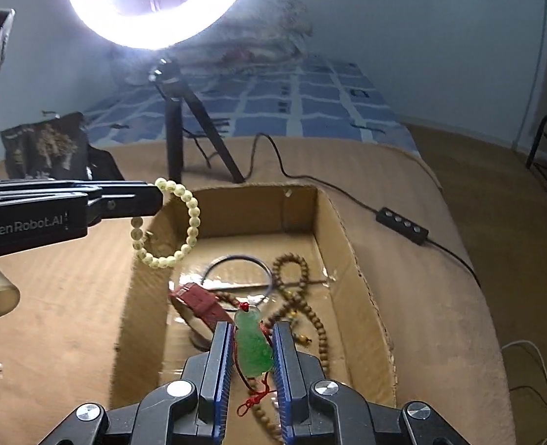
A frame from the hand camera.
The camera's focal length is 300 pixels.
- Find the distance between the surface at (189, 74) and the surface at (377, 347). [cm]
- 112.2 cm.
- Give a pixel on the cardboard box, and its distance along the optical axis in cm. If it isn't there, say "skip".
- (337, 231), 26.9 cm
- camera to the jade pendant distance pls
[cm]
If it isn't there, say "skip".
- 11.6 cm.
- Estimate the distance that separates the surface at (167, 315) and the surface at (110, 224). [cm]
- 18.6 cm.
